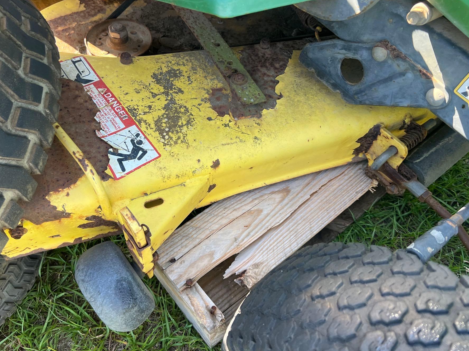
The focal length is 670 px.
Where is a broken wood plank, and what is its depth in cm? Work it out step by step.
Pixel: (245, 227)
Edges: (169, 279), (345, 165)
Size in pixels = sqrt((345 - 169)**2 + (279 - 165)**2) = 210 px
Actual size ~ 37.2 cm
Depth = focal length * actual size / size in pixels = 670 * 37.2 / 210 = 118.7 cm
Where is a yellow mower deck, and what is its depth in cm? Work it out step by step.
Pixel: (193, 145)
Edges: (9, 234), (427, 111)
Size in pixels = sqrt((427 - 9)**2 + (234 - 111)**2) = 436 px
Actual size ~ 73.4 cm
Depth = focal length * actual size / size in pixels = 670 * 73.4 / 436 = 112.8 cm
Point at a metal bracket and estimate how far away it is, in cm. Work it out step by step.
Pixel: (374, 75)
Edges: (300, 53), (432, 87)
Size in pixels = sqrt((432 - 300)**2 + (87 - 53)**2) = 136 px
Actual size ~ 22.6 cm
Depth = focal length * actual size / size in pixels = 670 * 22.6 / 136 = 111.3 cm
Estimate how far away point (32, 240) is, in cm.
104.3
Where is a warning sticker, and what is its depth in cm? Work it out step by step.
Pixel: (112, 121)
Edges: (74, 57), (139, 166)
Size in pixels = sqrt((139 - 74)**2 + (166 - 57)**2) = 127 px
Actual size ~ 20.8 cm
Depth = focal length * actual size / size in pixels = 670 * 20.8 / 127 = 109.7 cm
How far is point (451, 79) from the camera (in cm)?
102.4
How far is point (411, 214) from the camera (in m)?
1.40
